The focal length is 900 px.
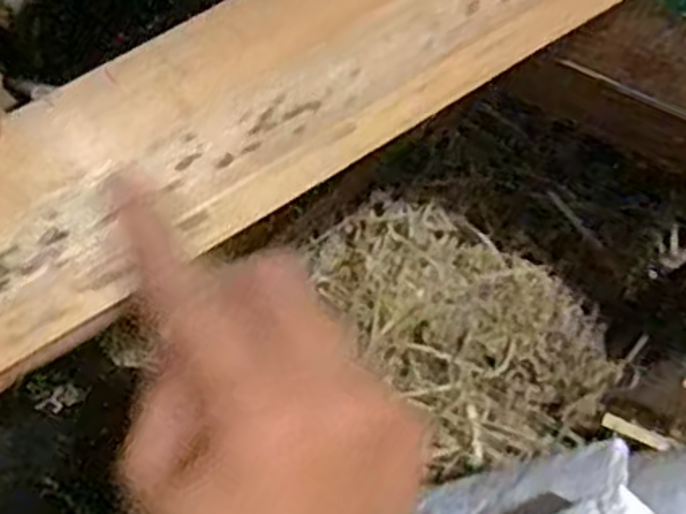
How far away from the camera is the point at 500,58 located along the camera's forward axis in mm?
318

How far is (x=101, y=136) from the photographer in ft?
0.904

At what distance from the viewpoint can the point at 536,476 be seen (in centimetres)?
49.5

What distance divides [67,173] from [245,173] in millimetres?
56

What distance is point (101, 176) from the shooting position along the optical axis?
0.892 feet

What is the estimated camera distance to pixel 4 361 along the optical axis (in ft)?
0.855

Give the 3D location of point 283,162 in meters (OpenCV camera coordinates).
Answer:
(-0.020, -0.031, 0.290)

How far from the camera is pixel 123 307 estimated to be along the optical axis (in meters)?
0.274

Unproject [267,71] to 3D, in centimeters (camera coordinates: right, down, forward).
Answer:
(-2.6, -6.1, 29.2)

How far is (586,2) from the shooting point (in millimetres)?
329

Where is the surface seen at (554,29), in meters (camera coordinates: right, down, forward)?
(0.071, -0.080, 0.326)

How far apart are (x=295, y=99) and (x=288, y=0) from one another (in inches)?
1.45

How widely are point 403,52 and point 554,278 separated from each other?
426 millimetres

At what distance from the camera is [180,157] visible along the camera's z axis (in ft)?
0.919

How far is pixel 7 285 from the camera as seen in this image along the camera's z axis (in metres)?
0.259

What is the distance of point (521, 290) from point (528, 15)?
1.278 feet

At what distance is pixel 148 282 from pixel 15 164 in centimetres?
5.6
